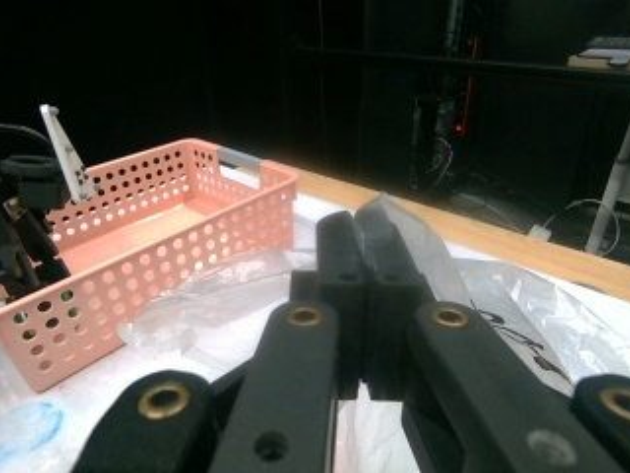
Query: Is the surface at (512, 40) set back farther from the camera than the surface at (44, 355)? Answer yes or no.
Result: Yes
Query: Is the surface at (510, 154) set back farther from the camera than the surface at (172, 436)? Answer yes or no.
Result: Yes
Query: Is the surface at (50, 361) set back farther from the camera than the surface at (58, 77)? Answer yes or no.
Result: No
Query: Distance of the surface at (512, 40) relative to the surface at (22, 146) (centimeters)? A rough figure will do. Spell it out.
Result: One hundred eighty-six centimetres
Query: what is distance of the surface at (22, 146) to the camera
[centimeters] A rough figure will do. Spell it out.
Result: One hundred two centimetres
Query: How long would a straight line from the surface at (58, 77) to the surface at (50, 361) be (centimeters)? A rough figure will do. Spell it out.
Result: Ninety-nine centimetres
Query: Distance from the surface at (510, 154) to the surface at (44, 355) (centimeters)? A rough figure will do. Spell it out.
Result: One hundred ninety-four centimetres
